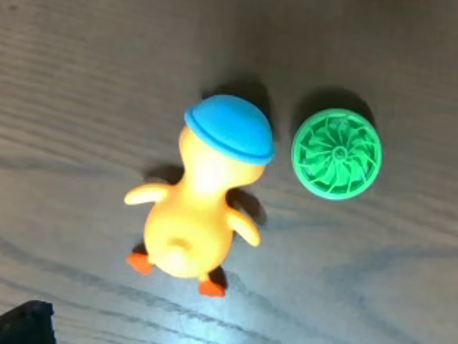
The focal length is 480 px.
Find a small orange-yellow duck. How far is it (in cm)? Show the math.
Position in the image: (224, 142)
Edge pixels: (159, 267), (264, 116)
Span in the image = sqrt((264 - 159)^2 + (267 - 116)^2) = 184 px
Physical span ≈ 9.8 cm
Depth = focal length * physical span / span in the image = 480 * 9.8 / 184 = 25.6 cm
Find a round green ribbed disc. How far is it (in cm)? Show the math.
Position in the image: (335, 147)
Edge pixels: (291, 154), (381, 154)
Span in the image = 381 - 291 = 90 px
Physical span ≈ 5.0 cm
Depth = focal length * physical span / span in the image = 480 * 5.0 / 90 = 26.7 cm
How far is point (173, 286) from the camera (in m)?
0.297
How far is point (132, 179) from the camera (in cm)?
29.5
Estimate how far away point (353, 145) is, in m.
0.269
